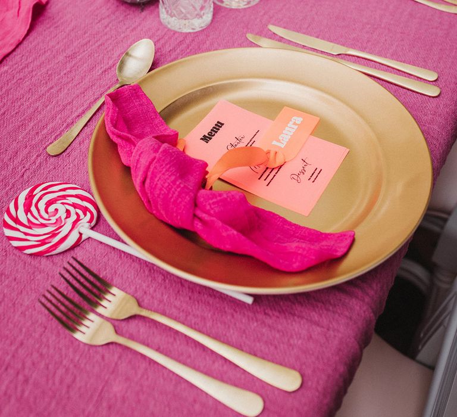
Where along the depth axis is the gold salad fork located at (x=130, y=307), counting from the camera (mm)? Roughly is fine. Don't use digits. five hundred thirty-four millimetres
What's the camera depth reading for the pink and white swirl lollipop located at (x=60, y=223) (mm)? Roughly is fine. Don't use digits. five hundred seventy-nine millimetres
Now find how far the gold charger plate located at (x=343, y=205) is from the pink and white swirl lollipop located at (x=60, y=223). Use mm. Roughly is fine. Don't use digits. two hundred fifty-five millimetres
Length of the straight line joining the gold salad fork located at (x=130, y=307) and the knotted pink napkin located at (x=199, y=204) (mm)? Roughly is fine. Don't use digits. one hundred two millimetres
